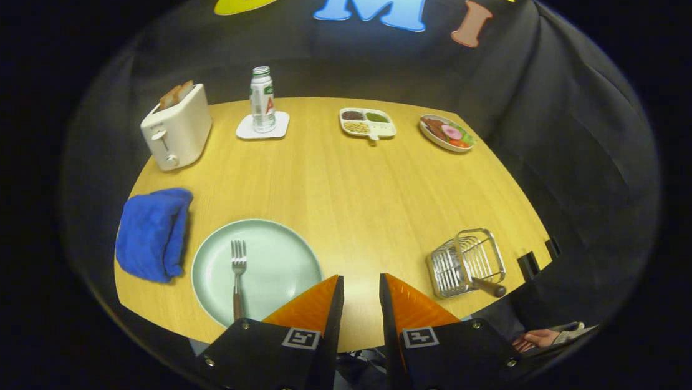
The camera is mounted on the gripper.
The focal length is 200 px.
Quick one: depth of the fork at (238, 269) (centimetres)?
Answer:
Approx. 24.9 centimetres
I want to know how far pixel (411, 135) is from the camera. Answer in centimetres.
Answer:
Approx. 56.1 centimetres
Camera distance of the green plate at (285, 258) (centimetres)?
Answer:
Approx. 27.7 centimetres
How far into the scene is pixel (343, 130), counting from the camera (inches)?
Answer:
Approx. 20.6 inches
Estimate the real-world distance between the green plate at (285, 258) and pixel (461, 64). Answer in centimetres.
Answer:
Approx. 91.5 centimetres
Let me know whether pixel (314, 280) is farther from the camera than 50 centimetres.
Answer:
No
